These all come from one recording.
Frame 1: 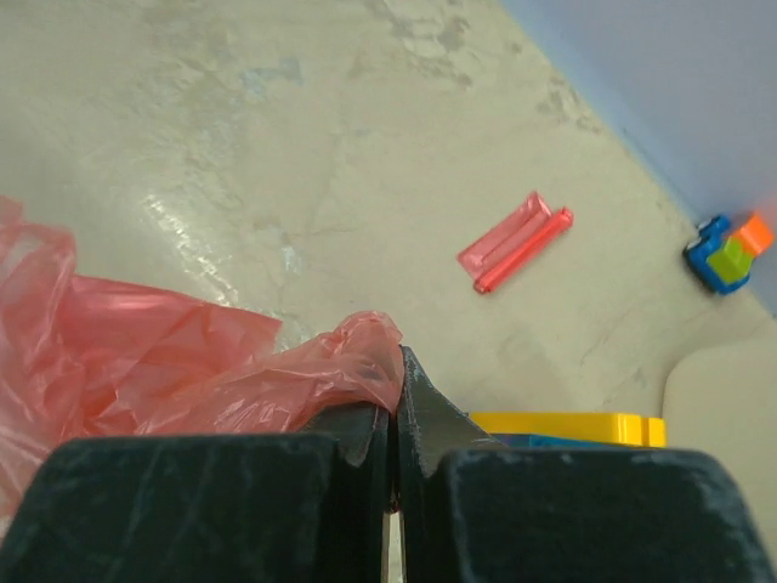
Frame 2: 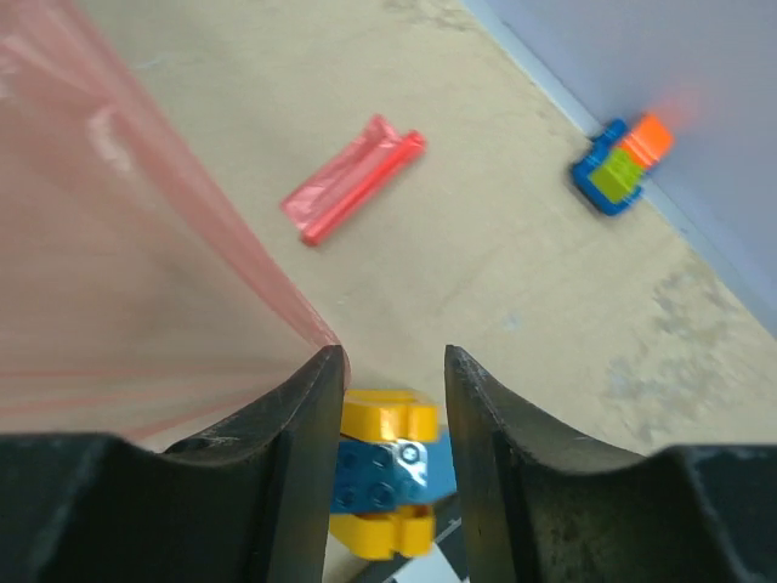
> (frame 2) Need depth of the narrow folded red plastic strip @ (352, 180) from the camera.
14 inches
